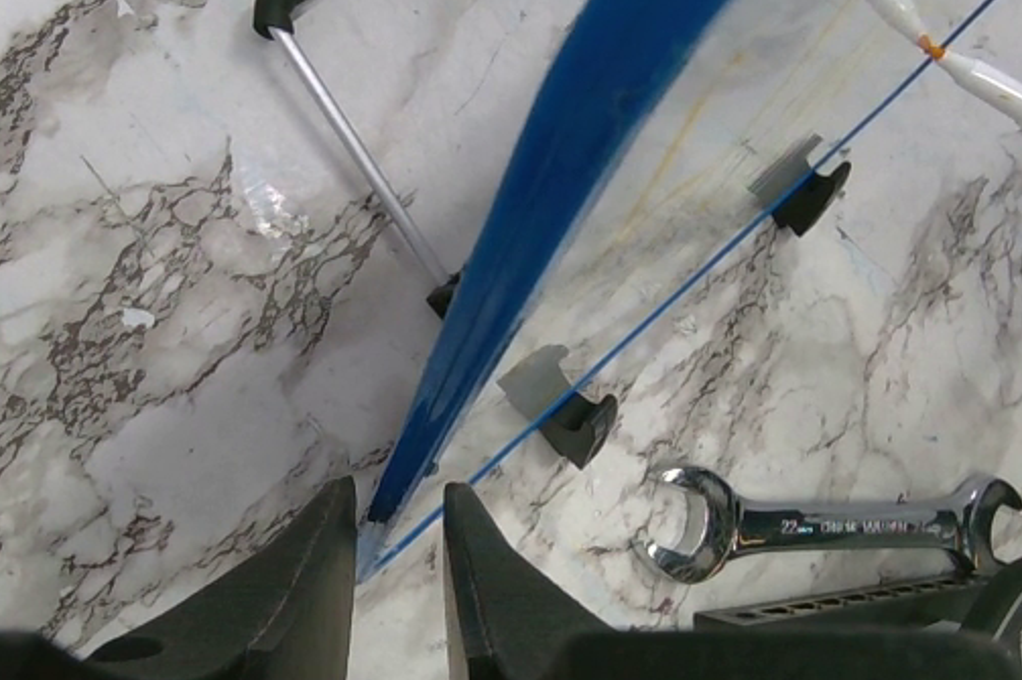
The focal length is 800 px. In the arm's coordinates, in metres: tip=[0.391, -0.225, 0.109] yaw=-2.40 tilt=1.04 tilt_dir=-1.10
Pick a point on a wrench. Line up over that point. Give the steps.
Wrench: pixel (953, 522)
Going straight down, the gripper lands at: (284, 496)
Offset right in the picture: about 0.295 m
Offset up in the picture: about -0.014 m
Picture right, in the arm's axes = (cos(yaw), sin(yaw)) = (cos(-2.40), sin(-2.40)) = (-0.737, -0.675)
Picture up, in the arm's axes = (-sin(yaw), cos(yaw)) = (0.675, -0.737)
Move = offset right * picture right + offset up * picture up = 0.295 * (-0.737, -0.675) + (-0.014) * (0.675, -0.737) = (-0.227, -0.189) m
New position = tip + move = (0.391, -0.225) + (-0.227, -0.189) = (0.164, -0.414) m
Length of the move = sqrt((-0.227)^2 + (-0.189)^2) = 0.295 m
Lined up to begin with (within 0.02 m)? 0.295 >= 0.02, so no
